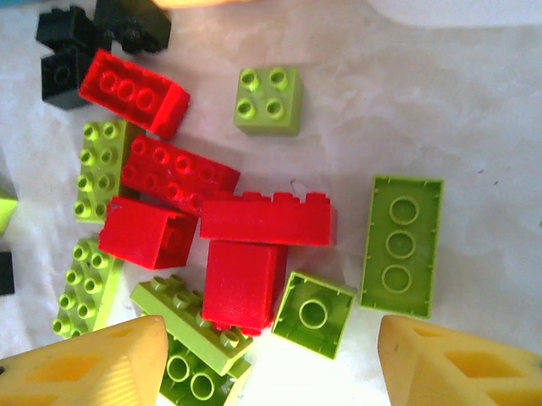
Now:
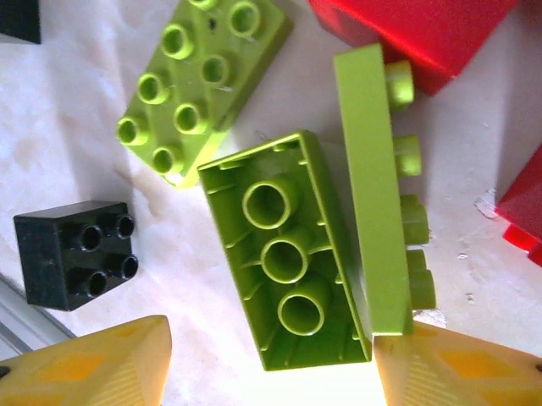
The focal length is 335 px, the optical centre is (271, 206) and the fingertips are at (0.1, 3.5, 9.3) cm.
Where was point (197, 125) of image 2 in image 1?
[87, 313]
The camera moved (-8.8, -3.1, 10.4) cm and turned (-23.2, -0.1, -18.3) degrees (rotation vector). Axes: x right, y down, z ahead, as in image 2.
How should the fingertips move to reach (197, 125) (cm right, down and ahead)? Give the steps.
Same point in image 1: (87, 313)
Lens distortion: small
With the camera's turn undone = (87, 313) rotated by (23.2, 0.1, 18.3) degrees = (87, 114)
Shift in x = 87 - 197 = -110 px
Pixels from centre = 87 - 271 = -184 px
Depth = (focal length * move right - pixels from centre * move ahead) / shift = (335 * (-8.8) - (-184) * 10.4) / (-110) = (-2948 - (-1913.6)) / (-110) = -1034.4 / (-110) = 9.4 cm
Right of the camera = (x - centre x) * depth / focal length = (197 - 271) * 9.4 / 335 = -2.1 cm
Down from the camera = (y - centre y) * depth / focal length = (125 - 206) * 9.4 / 335 = -2.3 cm
Offset = (right, down, depth) - fingertips = (-2.1, -2.3, 9.4) - (0.1, 3.5, 9.3) = (-2.2, -5.8, 0.1) cm
Between the fingers? no
